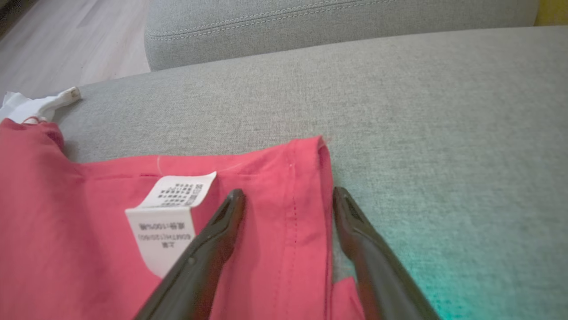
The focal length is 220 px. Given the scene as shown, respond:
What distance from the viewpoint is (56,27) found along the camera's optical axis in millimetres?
1209

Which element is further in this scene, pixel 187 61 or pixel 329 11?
pixel 187 61

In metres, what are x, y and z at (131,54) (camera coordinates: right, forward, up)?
(-0.640, 0.897, 0.518)

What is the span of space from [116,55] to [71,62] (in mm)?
287

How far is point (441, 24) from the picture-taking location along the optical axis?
259 mm

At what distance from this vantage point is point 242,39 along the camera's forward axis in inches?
11.50

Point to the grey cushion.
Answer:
(443, 133)

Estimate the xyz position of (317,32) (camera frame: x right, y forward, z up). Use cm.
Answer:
(4.3, 27.8, 18.7)

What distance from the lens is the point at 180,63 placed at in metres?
0.33

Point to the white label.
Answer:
(164,222)

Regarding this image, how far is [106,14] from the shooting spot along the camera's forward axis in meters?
1.12

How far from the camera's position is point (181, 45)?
0.31 meters

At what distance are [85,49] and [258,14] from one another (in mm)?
1249

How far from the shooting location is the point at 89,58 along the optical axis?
0.96m

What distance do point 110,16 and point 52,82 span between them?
468mm

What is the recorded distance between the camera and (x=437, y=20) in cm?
25.7

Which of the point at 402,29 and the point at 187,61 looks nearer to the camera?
the point at 402,29

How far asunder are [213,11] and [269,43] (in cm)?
8.2
